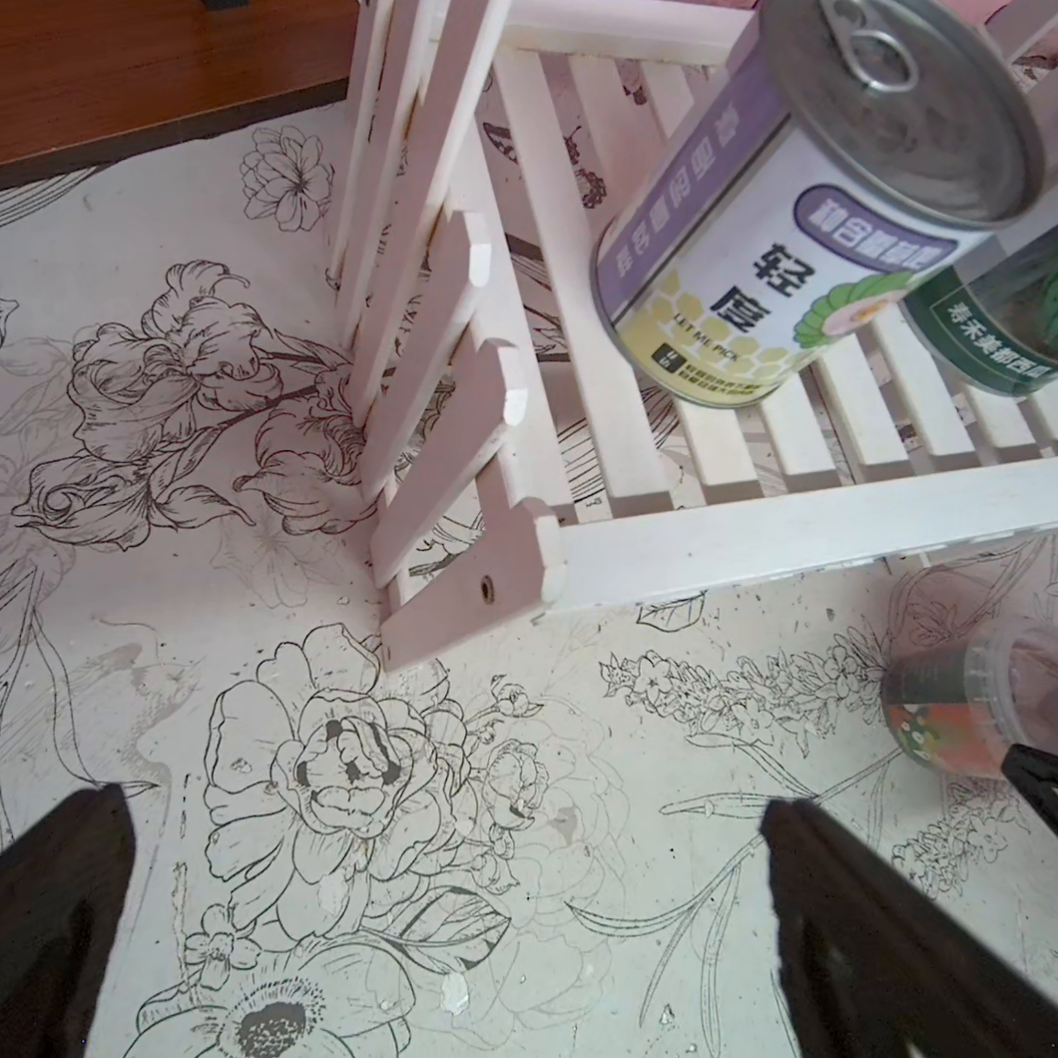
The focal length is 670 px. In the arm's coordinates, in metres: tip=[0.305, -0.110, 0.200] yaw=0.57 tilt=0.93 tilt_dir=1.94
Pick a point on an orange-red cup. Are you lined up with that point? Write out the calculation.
Orange-red cup: at (960, 714)
Spot straight below the gripper: (325, 799)
Gap right in the picture ≈ 0.274 m
Gap up in the picture ≈ 0.030 m
Picture right, in the arm's axes = (cos(yaw), sin(yaw)) = (cos(0.57), sin(0.57)) = (0.842, 0.540)
Picture up, in the arm's axes = (-sin(yaw), cos(yaw)) = (-0.540, 0.842)
Move = gap right × picture right + gap up × picture up = 0.274 × (0.842, 0.540) + 0.030 × (-0.540, 0.842) = (0.215, 0.173) m
New position = tip + move = (0.305, -0.110) + (0.215, 0.173) = (0.520, 0.063) m
Length of the move = √(0.215² + 0.173²) = 0.276 m
Lined up (within 0.02 m)? 0.276 ≥ 0.02, so no
